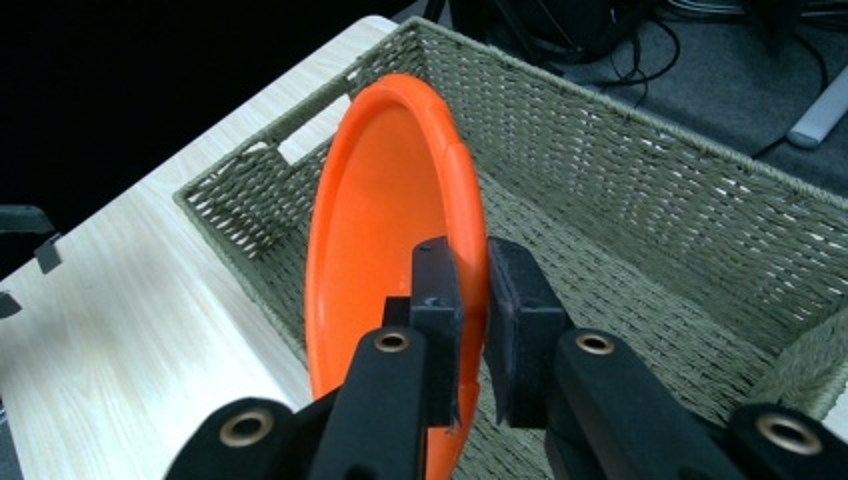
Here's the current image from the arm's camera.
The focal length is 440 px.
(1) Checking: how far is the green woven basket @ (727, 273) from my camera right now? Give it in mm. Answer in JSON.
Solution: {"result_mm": 316}
